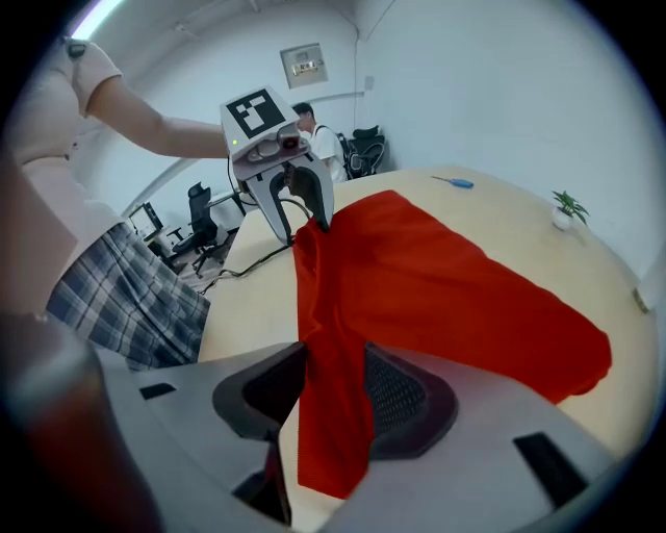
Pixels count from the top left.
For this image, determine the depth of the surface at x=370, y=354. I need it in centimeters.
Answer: Roughly 8.0 centimeters.
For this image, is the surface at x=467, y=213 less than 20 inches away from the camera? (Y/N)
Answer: Y.
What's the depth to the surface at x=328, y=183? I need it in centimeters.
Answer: Roughly 19.7 centimeters.
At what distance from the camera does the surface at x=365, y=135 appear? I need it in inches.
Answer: Roughly 60.2 inches.
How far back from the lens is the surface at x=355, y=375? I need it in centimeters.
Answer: Roughly 12.2 centimeters.
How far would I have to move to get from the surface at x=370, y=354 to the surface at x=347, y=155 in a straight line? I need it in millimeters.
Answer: Roughly 1606 millimeters.
